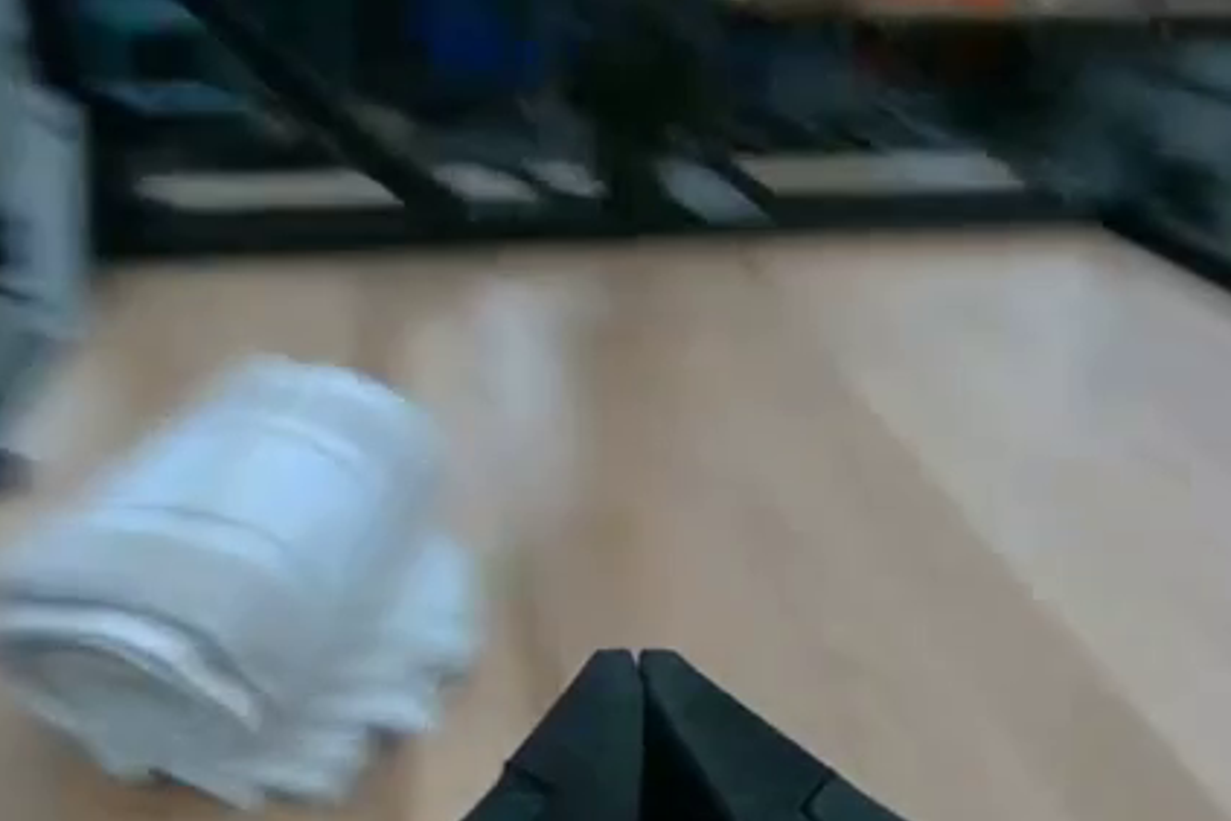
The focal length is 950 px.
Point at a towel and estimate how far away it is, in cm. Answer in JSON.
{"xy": [231, 633], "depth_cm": 24.5}
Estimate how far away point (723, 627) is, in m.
0.34
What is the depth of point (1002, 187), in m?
0.70
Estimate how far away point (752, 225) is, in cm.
67.4
